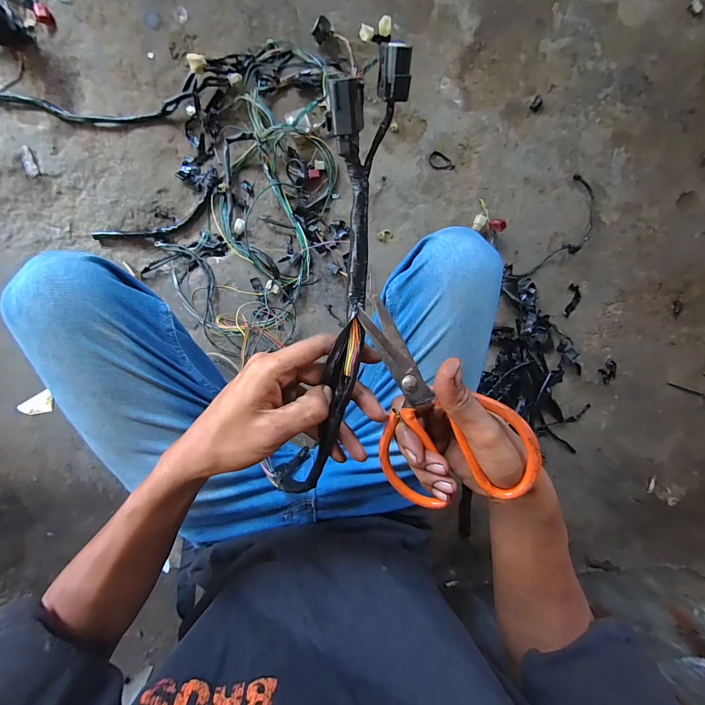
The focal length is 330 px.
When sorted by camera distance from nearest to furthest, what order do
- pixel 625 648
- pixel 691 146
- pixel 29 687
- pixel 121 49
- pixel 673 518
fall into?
1. pixel 29 687
2. pixel 625 648
3. pixel 121 49
4. pixel 691 146
5. pixel 673 518

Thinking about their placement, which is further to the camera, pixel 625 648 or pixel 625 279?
pixel 625 279

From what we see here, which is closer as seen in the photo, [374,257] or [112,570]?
[112,570]

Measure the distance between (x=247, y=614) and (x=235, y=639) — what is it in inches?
0.97

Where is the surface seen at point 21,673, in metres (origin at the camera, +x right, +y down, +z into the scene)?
(-0.231, 0.224, 0.230)

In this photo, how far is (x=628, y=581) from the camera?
749 mm

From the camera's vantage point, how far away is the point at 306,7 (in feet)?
2.135

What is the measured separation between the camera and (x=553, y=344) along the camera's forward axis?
755 mm

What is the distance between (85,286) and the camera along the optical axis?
30.3 cm

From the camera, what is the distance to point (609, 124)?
0.734m

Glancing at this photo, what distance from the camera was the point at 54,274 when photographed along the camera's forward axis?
291 millimetres

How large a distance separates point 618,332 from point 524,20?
2.339 feet

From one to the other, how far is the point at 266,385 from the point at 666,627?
35.74 inches

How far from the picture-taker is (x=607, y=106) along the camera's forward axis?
72.8 centimetres

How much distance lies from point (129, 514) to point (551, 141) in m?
0.967

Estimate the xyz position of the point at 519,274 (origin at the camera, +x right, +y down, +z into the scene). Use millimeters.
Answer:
(369, -172, 730)

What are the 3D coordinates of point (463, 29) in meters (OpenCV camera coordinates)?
(0.231, -0.673, 0.686)

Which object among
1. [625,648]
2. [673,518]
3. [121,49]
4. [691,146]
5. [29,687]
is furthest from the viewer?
[673,518]

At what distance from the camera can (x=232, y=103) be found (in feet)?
2.126

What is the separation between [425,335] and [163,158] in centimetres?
64.2

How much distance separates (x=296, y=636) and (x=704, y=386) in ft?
3.537

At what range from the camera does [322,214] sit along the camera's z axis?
2.235ft
